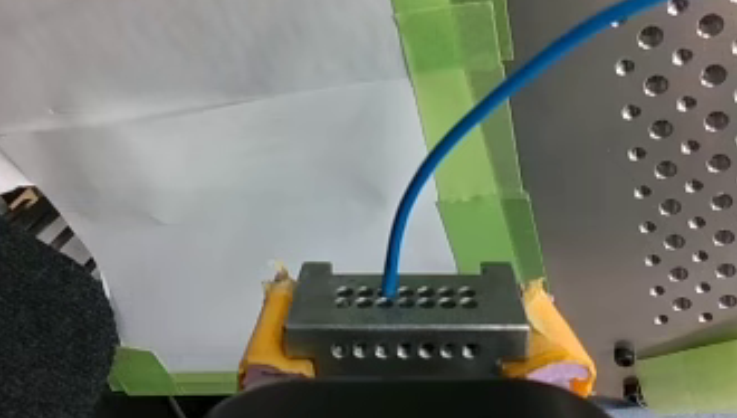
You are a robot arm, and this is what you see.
the spot at pixel 61,130 depth from viewpoint: 38 centimetres
measured distance the spot at pixel 456,166 to the spot at pixel 61,130: 23 centimetres
depth of the spot at pixel 338,74: 29 centimetres
the spot at pixel 298,106 vs the spot at pixel 106,365 farther: the spot at pixel 106,365
nearer of the spot at pixel 70,390 and the spot at pixel 456,166: the spot at pixel 456,166
the spot at pixel 733,57 distance from lens: 24 centimetres
